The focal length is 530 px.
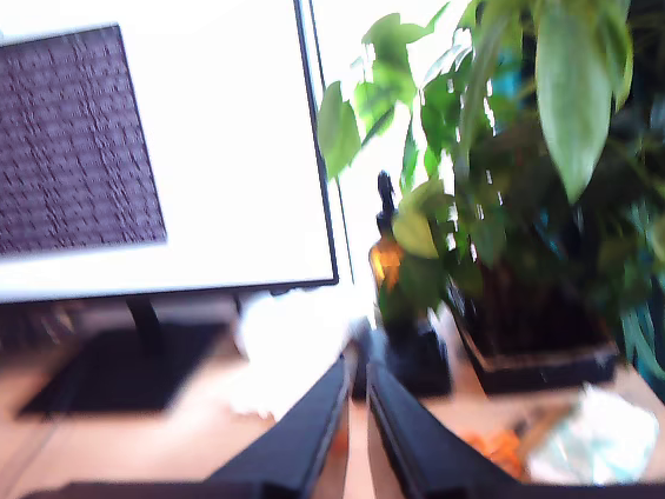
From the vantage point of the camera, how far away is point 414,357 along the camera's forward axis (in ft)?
1.720

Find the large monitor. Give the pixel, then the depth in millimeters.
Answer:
(143, 141), 482 millimeters

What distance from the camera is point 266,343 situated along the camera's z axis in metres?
0.561

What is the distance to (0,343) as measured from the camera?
2.411 ft

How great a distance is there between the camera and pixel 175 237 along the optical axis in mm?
506

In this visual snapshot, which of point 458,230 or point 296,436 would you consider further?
point 458,230

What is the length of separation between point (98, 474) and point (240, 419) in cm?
12.8

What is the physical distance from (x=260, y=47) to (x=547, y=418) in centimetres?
39.0

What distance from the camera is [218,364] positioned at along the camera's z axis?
61.6 centimetres

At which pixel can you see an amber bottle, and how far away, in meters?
(386,254), 0.565 meters

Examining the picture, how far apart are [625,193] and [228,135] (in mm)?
322

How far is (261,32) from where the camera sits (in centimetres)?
43.4

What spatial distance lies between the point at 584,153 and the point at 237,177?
1.041ft

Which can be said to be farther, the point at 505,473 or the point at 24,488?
the point at 24,488

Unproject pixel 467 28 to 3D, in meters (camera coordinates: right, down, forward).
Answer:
(0.124, -0.202, 0.492)

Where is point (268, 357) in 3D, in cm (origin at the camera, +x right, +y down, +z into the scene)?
(-6.5, 11.1, 55.0)

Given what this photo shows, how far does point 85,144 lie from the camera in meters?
0.493

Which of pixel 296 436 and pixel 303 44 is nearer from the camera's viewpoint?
pixel 296 436

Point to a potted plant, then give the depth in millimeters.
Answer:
(532, 177), 396 millimeters

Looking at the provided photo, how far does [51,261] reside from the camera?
539 mm
